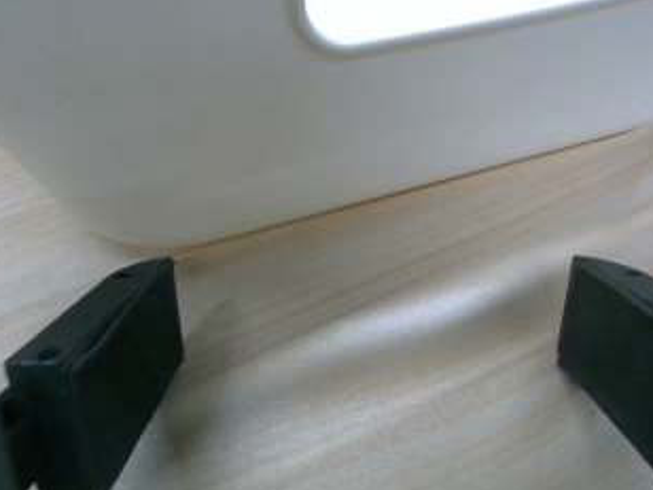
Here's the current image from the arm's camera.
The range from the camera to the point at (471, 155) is 13 cm.
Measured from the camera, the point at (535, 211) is 14 cm away.
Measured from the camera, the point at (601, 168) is 14 cm away.
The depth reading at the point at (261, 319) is 12 cm.
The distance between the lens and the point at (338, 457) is 11 cm.
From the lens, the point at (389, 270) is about 13 cm away.
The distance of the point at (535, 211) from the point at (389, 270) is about 5 cm.
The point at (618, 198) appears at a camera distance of 14 cm.
